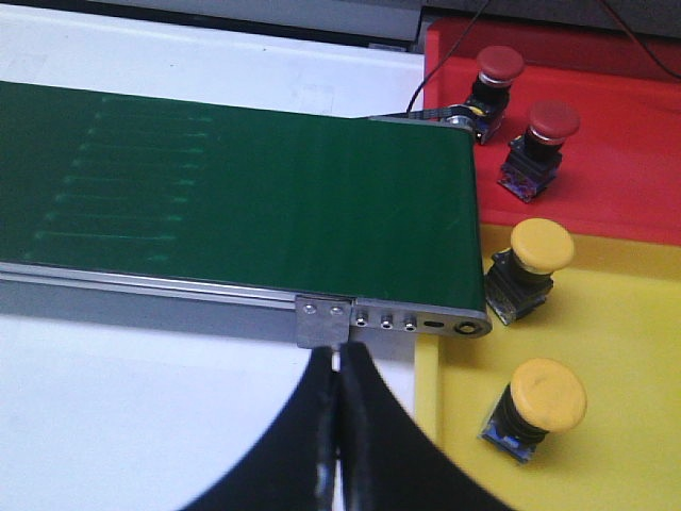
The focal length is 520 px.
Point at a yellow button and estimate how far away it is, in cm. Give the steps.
Pixel: (547, 393)
Edges: (533, 425), (563, 365)
Size in pixels = √((563 − 533)² + (425 − 365)²) = 67 px
Physical size ≈ 3.6 cm
Distance = focal length × physical size / size in pixels = 520 × 3.6 / 67 = 27.9 cm
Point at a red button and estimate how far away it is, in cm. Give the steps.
Pixel: (500, 63)
Edges: (478, 63), (524, 63)
Size in pixels = 524 − 478 = 46 px
Physical size ≈ 3.6 cm
Distance = focal length × physical size / size in pixels = 520 × 3.6 / 46 = 40.7 cm
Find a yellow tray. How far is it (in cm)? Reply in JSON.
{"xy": [609, 319], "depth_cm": 37.8}
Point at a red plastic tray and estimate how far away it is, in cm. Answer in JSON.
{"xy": [615, 188], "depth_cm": 44.8}
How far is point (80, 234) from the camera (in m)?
0.312
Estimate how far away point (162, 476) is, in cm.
30.7
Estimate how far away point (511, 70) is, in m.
0.414
